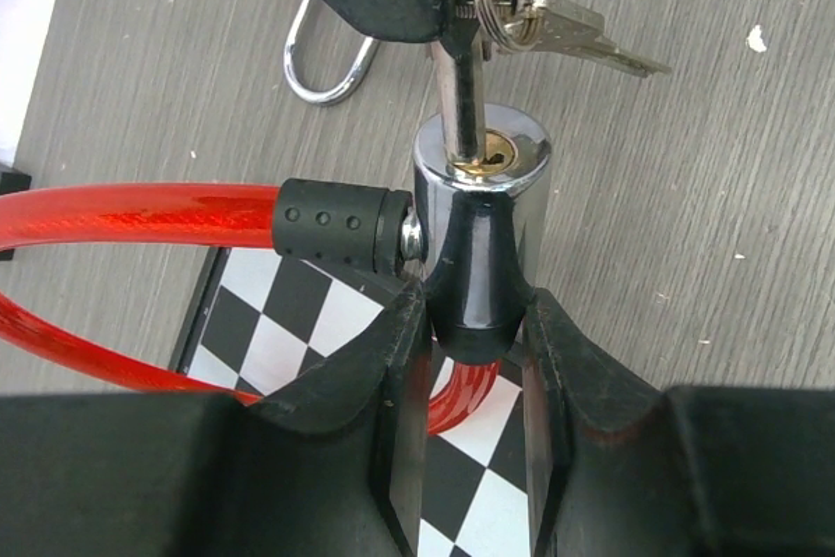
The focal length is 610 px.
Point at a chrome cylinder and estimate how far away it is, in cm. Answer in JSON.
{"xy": [478, 201], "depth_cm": 9.8}
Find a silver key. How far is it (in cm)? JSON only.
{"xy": [573, 36], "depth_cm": 9.4}
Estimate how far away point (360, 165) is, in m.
0.312
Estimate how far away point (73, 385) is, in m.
0.411
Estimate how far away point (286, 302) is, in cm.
30.0
